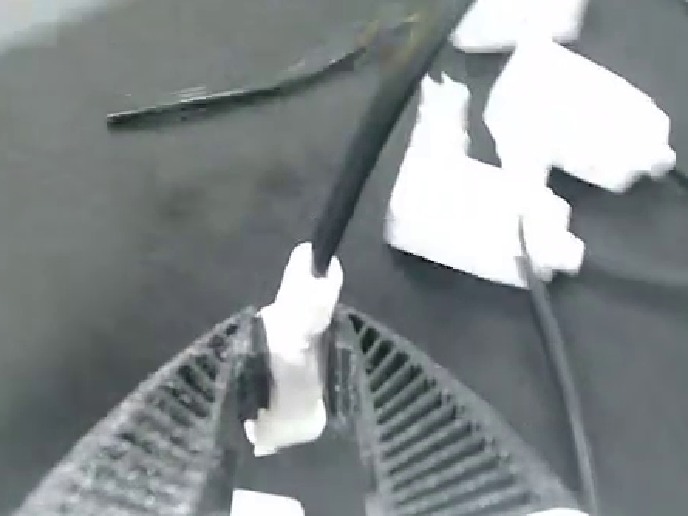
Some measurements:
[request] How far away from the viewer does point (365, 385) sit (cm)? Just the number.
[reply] 11.1
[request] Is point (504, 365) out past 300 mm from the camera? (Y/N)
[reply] N.
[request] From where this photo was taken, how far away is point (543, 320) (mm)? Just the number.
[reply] 210
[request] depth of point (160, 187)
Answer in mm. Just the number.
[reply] 235
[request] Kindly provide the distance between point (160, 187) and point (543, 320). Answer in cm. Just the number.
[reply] 13.0
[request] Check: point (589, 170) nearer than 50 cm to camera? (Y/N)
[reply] Y.
